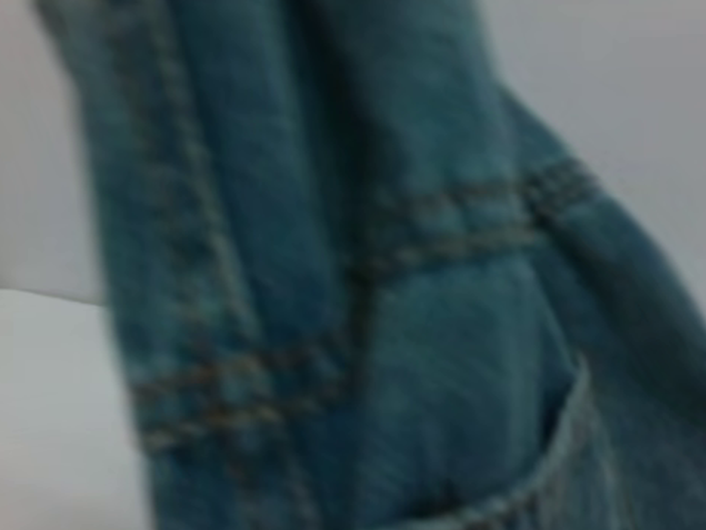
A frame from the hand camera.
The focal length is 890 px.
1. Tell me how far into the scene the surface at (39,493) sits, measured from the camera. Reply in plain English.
The range from the camera to the surface at (39,493) is 15.9 inches.
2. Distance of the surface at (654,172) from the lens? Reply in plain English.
The estimated depth of the surface at (654,172) from the camera is 13.9 inches.
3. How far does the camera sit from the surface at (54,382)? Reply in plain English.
Seen from the camera, the surface at (54,382) lies at a depth of 20.6 inches.
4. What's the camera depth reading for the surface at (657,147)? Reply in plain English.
The distance from the camera to the surface at (657,147) is 13.7 inches.
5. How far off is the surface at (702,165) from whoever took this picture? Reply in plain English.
The surface at (702,165) is at a depth of 13.4 inches.
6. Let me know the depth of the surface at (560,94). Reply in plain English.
The camera sees the surface at (560,94) at a depth of 14.3 inches.
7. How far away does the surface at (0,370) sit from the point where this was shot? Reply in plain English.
Relative to the camera, the surface at (0,370) sits at a depth of 21.6 inches.
